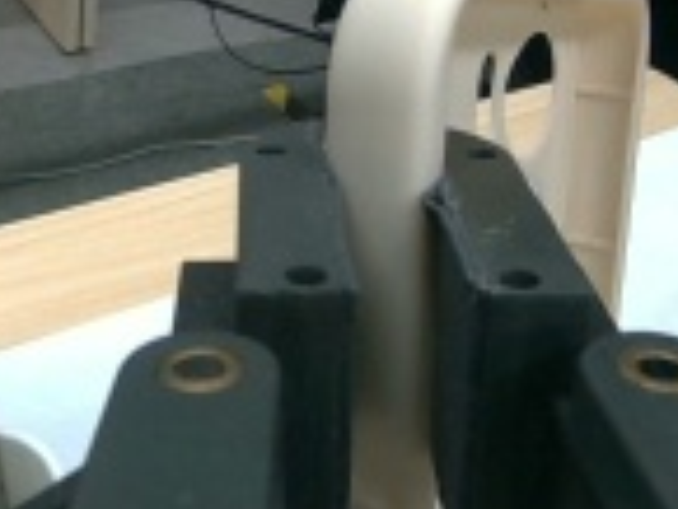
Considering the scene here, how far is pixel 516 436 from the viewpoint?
82 mm

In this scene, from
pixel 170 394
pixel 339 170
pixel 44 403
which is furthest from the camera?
pixel 44 403

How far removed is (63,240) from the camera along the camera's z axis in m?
0.503

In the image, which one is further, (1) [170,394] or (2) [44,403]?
(2) [44,403]

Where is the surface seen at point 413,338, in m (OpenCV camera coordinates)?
(0.007, 0.008, 0.096)

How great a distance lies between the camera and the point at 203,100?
71.20 inches

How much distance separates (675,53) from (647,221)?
35.84 inches

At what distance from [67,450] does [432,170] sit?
1.053 feet

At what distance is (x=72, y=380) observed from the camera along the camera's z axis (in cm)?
41.2

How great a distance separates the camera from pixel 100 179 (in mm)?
1587

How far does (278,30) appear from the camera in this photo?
80.42 inches

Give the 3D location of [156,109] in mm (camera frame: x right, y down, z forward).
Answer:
(-325, -259, 1767)

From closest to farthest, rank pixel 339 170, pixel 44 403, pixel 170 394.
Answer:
pixel 170 394
pixel 339 170
pixel 44 403

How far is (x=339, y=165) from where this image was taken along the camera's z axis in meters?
0.098

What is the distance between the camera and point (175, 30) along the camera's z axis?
6.524 feet

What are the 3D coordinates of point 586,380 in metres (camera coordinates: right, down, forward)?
(0.017, 0.008, 0.071)

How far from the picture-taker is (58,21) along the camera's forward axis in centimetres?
184.7

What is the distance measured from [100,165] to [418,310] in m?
1.578

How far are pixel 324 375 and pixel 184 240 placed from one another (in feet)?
1.465

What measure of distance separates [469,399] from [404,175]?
2.3 centimetres

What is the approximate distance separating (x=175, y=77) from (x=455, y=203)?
182.4 centimetres
